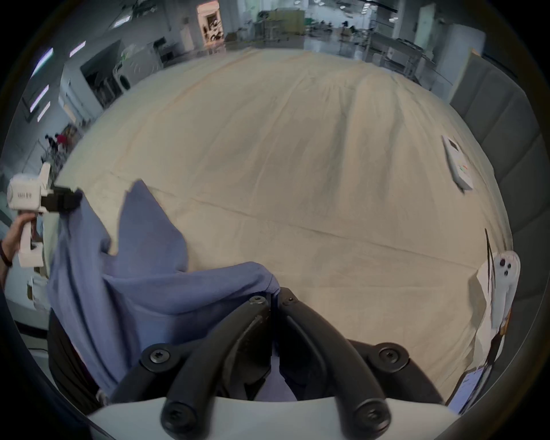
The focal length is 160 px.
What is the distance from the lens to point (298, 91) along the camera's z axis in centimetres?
21.9

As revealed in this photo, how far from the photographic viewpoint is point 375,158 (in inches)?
6.19

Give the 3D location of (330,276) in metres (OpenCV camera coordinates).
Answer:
(0.043, 0.044, 0.118)

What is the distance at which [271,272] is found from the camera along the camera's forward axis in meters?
0.123

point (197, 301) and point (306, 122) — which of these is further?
point (306, 122)

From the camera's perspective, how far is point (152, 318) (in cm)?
10.3

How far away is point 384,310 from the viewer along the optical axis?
10.2 cm

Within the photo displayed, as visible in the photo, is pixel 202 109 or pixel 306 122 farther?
pixel 202 109

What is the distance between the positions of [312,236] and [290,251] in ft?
0.071

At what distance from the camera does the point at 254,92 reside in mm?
224

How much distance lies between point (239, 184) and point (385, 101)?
328 mm

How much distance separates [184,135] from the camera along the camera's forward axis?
0.192 metres

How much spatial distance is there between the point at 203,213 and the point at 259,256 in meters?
0.067

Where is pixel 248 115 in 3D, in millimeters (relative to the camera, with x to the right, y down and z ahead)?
(-37, -146, 195)

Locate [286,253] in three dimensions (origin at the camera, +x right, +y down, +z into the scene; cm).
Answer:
(0.9, 2.6, 12.7)

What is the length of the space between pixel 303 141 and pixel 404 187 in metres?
0.128

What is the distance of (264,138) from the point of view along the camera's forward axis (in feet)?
0.571

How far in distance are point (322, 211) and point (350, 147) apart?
93mm

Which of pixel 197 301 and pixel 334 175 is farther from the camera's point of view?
pixel 334 175

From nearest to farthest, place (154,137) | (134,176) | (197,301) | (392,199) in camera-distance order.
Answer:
1. (197,301)
2. (392,199)
3. (134,176)
4. (154,137)

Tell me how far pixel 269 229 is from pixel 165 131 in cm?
24.9

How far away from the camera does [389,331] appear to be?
94mm

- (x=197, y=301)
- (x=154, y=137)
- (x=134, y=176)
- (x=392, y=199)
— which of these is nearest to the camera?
(x=197, y=301)
